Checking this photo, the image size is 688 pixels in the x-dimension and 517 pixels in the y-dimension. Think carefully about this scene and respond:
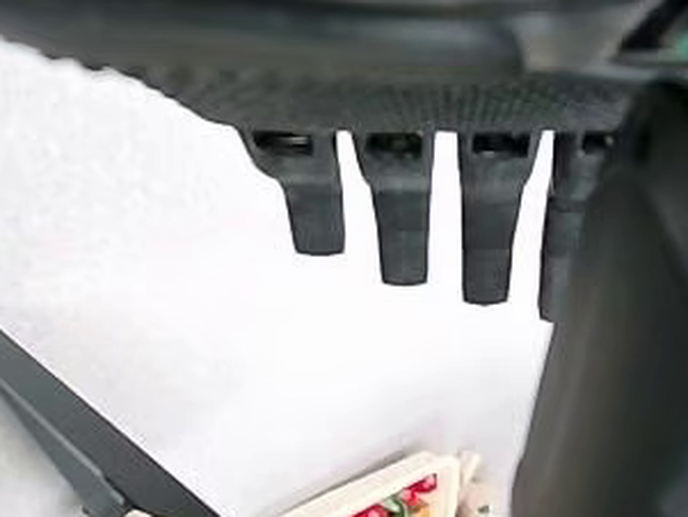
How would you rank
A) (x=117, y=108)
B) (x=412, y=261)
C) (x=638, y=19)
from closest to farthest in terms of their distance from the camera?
(x=638, y=19)
(x=412, y=261)
(x=117, y=108)

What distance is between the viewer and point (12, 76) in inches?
23.99

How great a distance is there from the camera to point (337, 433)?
1.04m

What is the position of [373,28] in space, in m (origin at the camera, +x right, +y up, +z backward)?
(0.003, 0.018, -0.060)

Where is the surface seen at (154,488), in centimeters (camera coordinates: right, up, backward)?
(-11.9, -14.6, -44.6)

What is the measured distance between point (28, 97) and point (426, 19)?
2.063 feet

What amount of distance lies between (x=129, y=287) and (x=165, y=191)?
10.3 cm

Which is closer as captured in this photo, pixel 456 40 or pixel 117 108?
pixel 456 40

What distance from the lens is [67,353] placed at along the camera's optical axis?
71.4 cm

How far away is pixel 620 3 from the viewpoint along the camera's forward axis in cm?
5.3

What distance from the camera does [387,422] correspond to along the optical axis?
3.663 ft

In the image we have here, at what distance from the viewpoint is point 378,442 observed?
112.0 centimetres

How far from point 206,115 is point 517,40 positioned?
4.4cm

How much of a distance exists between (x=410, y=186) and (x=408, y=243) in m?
0.03

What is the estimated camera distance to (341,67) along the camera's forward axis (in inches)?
2.61

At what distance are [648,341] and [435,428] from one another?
121.5cm

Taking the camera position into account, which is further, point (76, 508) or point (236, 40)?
point (76, 508)

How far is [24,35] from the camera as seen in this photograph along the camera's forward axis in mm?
70

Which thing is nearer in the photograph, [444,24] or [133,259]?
[444,24]

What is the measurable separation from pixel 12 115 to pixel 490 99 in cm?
61.8

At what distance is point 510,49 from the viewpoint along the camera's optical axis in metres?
0.06

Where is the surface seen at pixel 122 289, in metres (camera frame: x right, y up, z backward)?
(-0.217, -0.034, -0.734)

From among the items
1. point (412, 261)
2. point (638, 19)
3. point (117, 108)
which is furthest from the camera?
point (117, 108)
